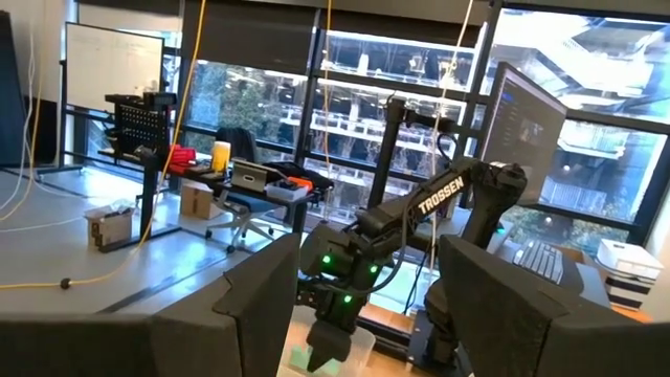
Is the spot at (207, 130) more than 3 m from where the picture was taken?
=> Yes
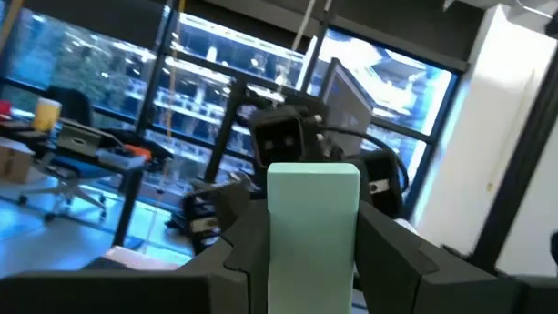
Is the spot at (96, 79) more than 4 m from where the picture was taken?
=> No
